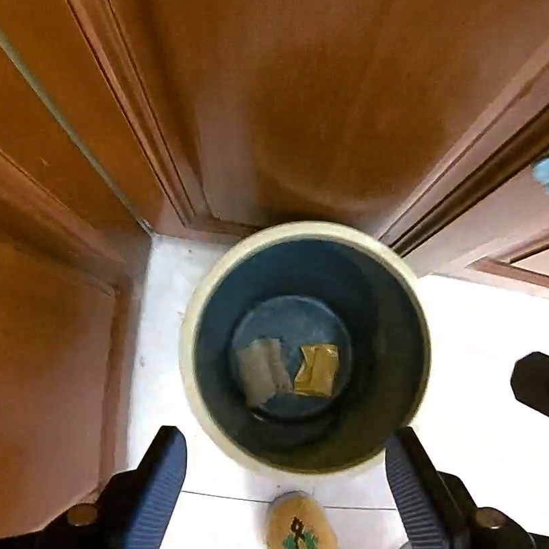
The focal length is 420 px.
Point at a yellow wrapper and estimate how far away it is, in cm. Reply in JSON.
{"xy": [317, 371], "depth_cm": 52.4}
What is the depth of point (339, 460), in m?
0.374
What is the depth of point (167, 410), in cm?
57.3
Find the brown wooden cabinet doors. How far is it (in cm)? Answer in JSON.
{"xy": [283, 44], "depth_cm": 18.3}
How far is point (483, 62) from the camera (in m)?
0.161
